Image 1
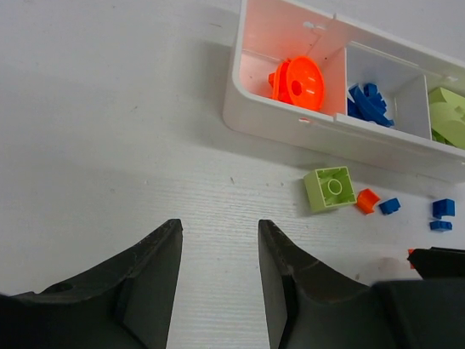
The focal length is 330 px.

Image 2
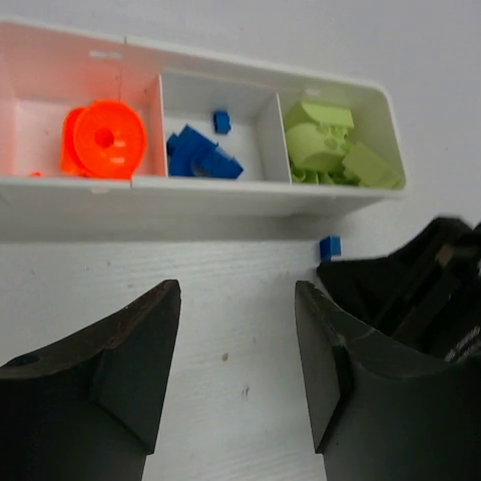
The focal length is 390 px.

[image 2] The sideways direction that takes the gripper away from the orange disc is right.
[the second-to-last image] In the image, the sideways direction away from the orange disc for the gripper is left.
